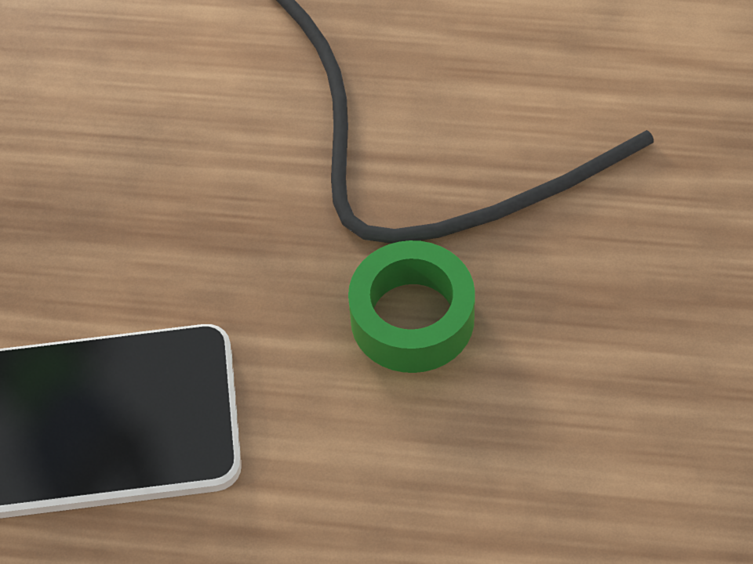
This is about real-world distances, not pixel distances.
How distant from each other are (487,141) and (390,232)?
64 mm

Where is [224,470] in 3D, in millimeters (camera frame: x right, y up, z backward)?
(-56, -70, -628)

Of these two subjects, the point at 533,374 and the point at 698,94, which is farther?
the point at 698,94

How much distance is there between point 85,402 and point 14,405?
0.027 metres

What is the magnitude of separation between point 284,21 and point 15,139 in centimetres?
12.9

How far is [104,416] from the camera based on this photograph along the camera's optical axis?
0.642 m

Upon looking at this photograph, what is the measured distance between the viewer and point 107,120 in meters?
0.727

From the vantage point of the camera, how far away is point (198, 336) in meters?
0.659

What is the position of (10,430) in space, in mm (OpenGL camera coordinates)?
(-138, -56, -640)

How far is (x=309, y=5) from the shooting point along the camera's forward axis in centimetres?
75.6

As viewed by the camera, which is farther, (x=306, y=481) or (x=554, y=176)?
(x=554, y=176)

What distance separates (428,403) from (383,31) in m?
0.186

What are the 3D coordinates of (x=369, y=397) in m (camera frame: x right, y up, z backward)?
(-0.003, -0.044, -0.651)

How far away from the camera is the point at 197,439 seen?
0.635 meters

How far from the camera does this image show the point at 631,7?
749mm

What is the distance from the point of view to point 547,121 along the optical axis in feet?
2.354

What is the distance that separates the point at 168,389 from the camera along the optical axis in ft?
2.121

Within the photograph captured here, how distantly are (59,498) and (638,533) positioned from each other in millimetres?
213

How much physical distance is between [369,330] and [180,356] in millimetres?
75

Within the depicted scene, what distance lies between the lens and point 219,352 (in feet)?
2.147
